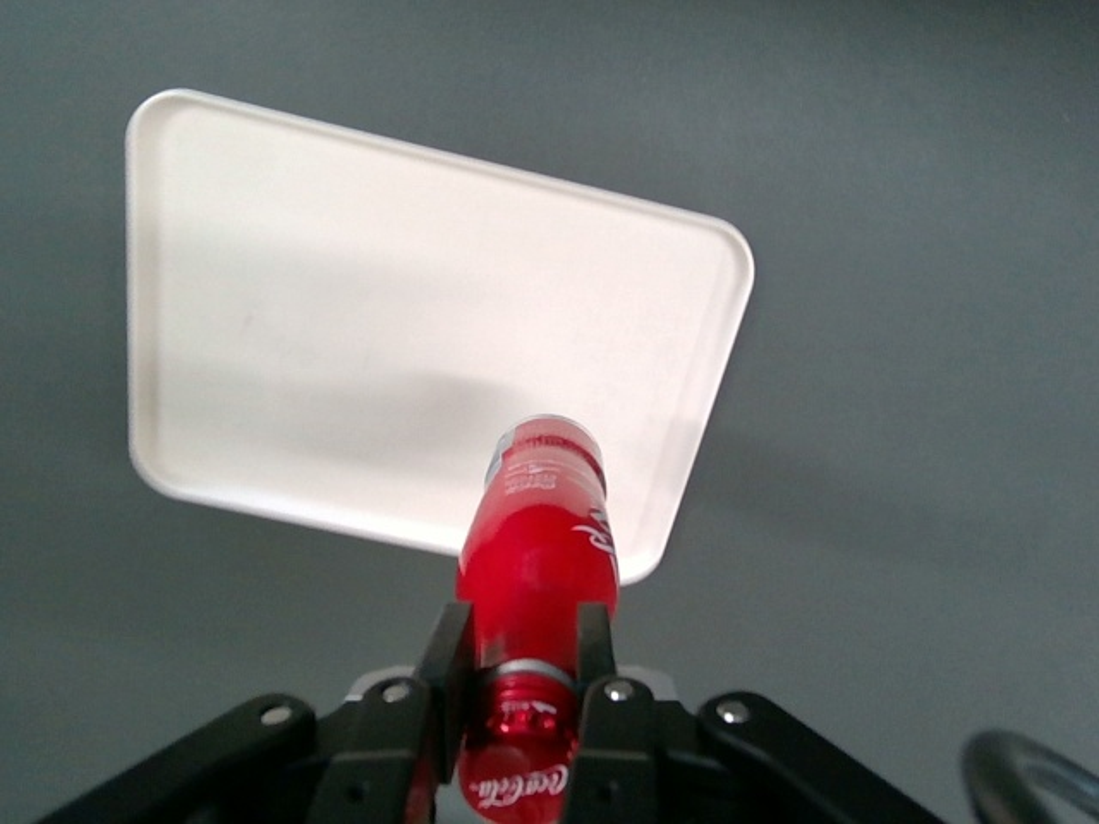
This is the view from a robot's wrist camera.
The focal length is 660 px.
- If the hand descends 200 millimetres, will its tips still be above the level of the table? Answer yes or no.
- Yes
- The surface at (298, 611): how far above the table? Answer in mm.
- 0 millimetres
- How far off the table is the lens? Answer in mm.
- 410 millimetres
